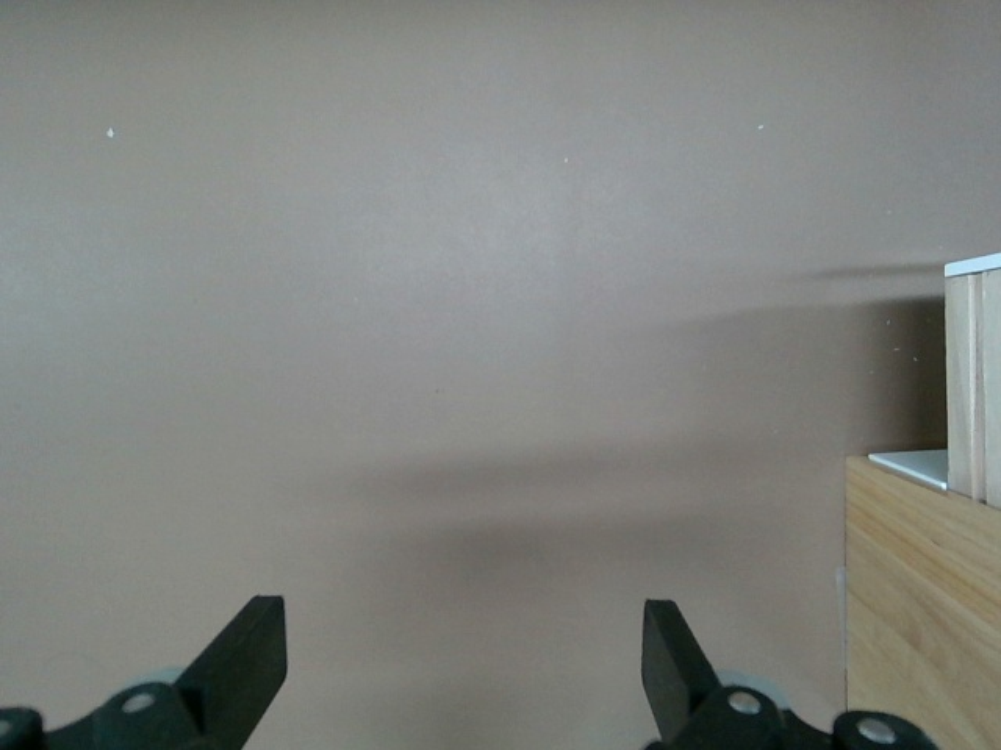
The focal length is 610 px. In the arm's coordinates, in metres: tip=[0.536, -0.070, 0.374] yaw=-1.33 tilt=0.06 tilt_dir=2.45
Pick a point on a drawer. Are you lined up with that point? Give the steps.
Drawer: at (973, 383)
Spot straight below the gripper: (514, 398)
Error right in the image ≈ 0.314 m
Error up in the image ≈ 0.024 m
Image right, in the arm's axes = (cos(yaw), sin(yaw)) = (cos(-1.33), sin(-1.33)) = (0.238, -0.971)
Image up, in the arm's axes = (-sin(yaw), cos(yaw)) = (0.971, 0.238)
Move = error right · image right + error up · image up = 0.314 · (0.238, -0.971) + 0.024 · (0.971, 0.238) = (0.098, -0.299) m
Target = tip + move = (0.536, -0.070) + (0.098, -0.299) = (0.634, -0.369) m
Distance to move = √(0.098² + (-0.299)²) = 0.315 m
Lined up (within 0.02 m)? 0.315 ≥ 0.02, so no
